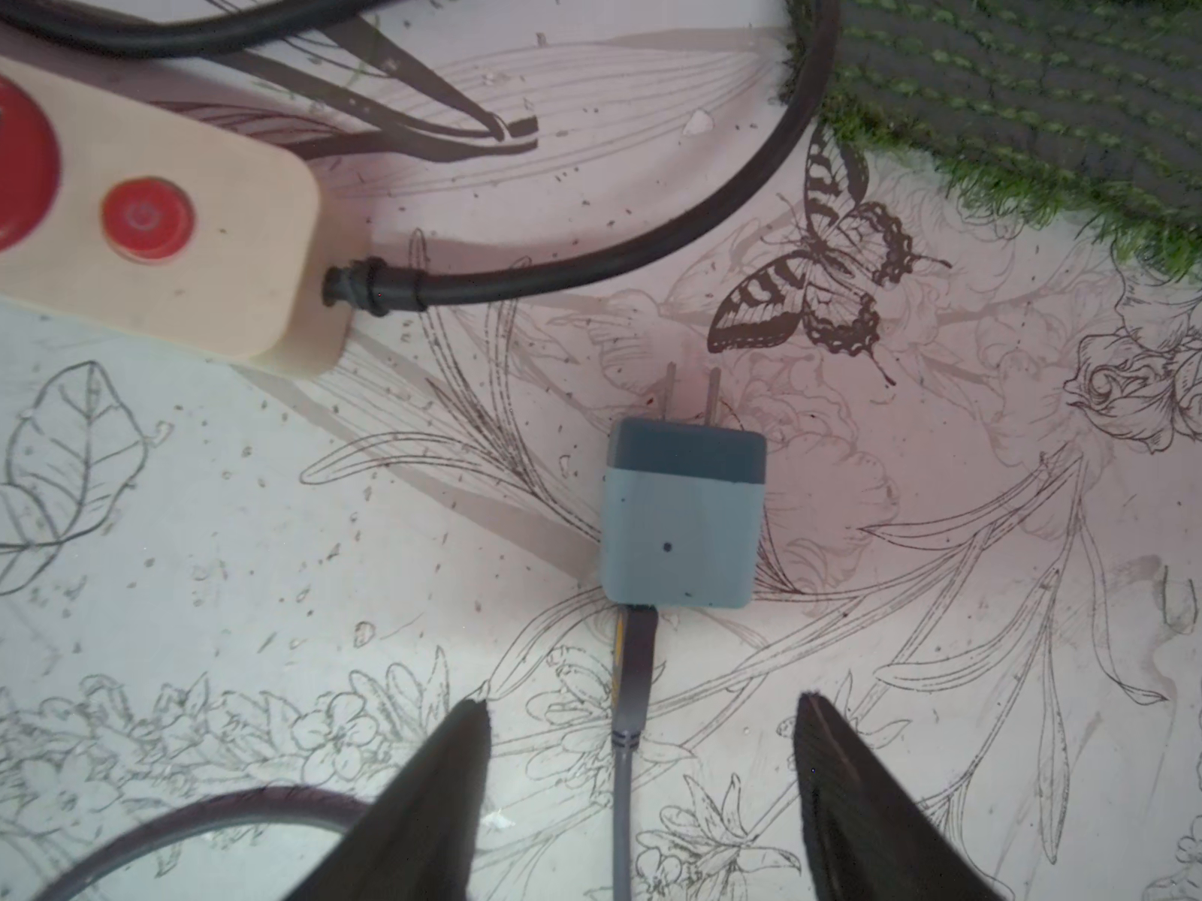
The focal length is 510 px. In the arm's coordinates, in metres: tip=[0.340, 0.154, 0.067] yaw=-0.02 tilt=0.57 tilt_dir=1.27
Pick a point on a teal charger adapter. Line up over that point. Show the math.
Teal charger adapter: pixel (681, 520)
Where the gripper would land: (616, 652)
Gap right in the image ~ 0.015 m
Gap up in the image ~ 0.034 m
Image right, in the arm's axes = (cos(yaw), sin(yaw)) = (cos(-0.02), sin(-0.02)) = (1.000, -0.020)
Image up, in the arm's axes = (-sin(yaw), cos(yaw)) = (0.020, 1.000)
Move = gap right * image right + gap up * image up = 0.015 * (1.000, -0.020) + 0.034 * (0.020, 1.000) = (0.016, 0.034) m
Target = tip + move = (0.340, 0.154) + (0.016, 0.034) = (0.356, 0.188) m
Length of the move = sqrt(0.016**2 + 0.034**2) = 0.038 m
Lined up already (within 0.02 m)? 0.038 >= 0.02, so no
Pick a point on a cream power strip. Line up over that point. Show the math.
Cream power strip: pixel (110, 214)
Where the gripper would land: (616, 652)
Gap right in the image ~ -0.109 m
Gap up in the image ~ 0.094 m
Image right, in the arm's axes = (cos(yaw), sin(yaw)) = (cos(-0.02), sin(-0.02)) = (1.000, -0.020)
Image up, in the arm's axes = (-sin(yaw), cos(yaw)) = (0.020, 1.000)
Move = gap right * image right + gap up * image up = -0.109 * (1.000, -0.020) + 0.094 * (0.020, 1.000) = (-0.107, 0.096) m
Target = tip + move = (0.340, 0.154) + (-0.107, 0.096) = (0.233, 0.250) m
Length of the move = sqrt((-0.107)**2 + 0.096**2) = 0.144 m
Lined up already (within 0.02 m)? 0.144 >= 0.02, so no
